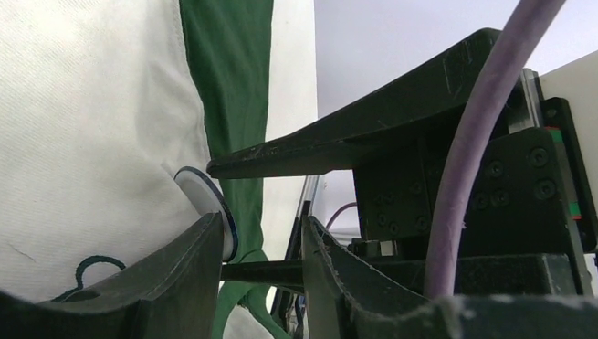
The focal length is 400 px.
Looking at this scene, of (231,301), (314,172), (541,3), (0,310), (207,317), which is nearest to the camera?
(0,310)

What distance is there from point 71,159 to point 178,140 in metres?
0.065

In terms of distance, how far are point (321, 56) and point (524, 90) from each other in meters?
0.559

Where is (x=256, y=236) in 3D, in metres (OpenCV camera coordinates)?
(-0.033, 0.051, 0.301)

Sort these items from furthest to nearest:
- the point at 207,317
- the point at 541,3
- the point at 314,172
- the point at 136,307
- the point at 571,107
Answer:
the point at 314,172
the point at 571,107
the point at 207,317
the point at 541,3
the point at 136,307

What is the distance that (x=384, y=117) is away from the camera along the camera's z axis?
0.494ft

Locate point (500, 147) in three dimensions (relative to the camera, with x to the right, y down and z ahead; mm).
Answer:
(68, -7, 137)

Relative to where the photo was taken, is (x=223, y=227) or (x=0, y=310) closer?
(x=0, y=310)

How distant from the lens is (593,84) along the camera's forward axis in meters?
0.130

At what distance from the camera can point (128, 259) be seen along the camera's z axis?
13.7 centimetres

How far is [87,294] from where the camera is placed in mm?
70

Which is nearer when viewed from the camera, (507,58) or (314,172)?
(507,58)

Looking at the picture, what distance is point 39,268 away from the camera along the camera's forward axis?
9.9 cm

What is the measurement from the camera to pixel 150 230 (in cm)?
14.9

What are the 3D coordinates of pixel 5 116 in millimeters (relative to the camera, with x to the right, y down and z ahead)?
(-68, -12, 87)

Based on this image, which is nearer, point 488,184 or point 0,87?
point 0,87

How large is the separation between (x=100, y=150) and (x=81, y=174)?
0.011m

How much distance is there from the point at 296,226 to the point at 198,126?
318 millimetres

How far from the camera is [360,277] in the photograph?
8.6cm

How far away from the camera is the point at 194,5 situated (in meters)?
0.174

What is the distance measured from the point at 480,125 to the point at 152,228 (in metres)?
0.119

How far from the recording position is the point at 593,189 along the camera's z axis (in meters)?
0.130

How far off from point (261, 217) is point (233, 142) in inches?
3.84
